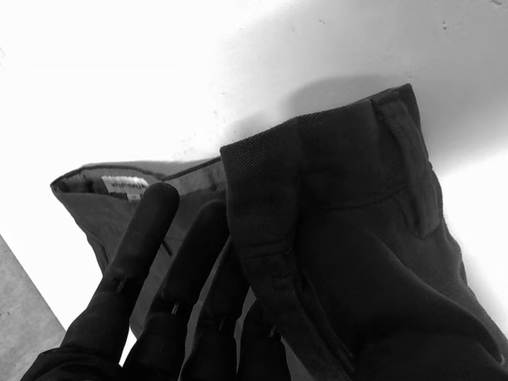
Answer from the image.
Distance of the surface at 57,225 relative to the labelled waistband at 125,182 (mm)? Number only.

211

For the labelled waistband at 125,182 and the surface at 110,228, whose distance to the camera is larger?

surface at 110,228

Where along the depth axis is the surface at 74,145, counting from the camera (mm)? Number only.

305

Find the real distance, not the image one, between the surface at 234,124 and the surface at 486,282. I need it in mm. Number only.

168

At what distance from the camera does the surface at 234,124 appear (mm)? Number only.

200

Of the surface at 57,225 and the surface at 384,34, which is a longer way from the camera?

surface at 57,225

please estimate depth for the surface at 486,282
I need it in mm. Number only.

164

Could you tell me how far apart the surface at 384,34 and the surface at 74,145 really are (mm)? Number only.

290

